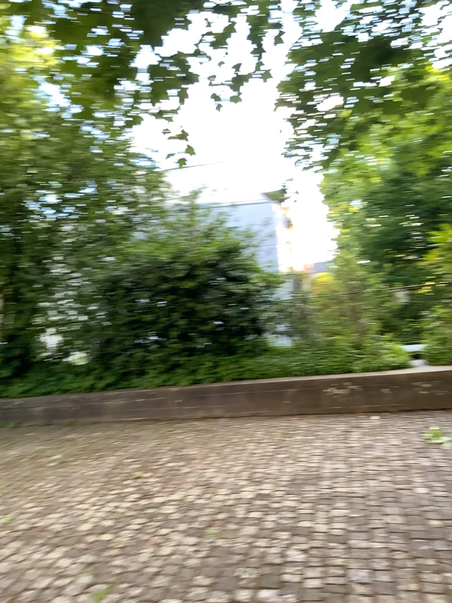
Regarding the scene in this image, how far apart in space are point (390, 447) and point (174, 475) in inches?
69.2

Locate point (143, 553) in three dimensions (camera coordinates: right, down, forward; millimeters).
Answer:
(-430, 1366, 2656)

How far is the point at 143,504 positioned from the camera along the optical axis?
330 centimetres

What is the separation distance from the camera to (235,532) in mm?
2818

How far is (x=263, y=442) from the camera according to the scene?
4.59m

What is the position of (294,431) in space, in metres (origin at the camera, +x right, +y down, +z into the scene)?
(0.68, 1.34, 4.96)

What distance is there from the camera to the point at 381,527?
274cm

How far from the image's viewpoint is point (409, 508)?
292cm

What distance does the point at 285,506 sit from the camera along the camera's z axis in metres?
3.10

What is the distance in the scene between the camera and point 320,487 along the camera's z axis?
11.0 feet

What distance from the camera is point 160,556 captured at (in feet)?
8.59

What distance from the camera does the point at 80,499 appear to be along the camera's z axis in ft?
11.3

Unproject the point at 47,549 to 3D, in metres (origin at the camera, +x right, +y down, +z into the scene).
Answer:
(-0.98, 1.40, 2.78)

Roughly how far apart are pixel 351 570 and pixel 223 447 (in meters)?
2.25
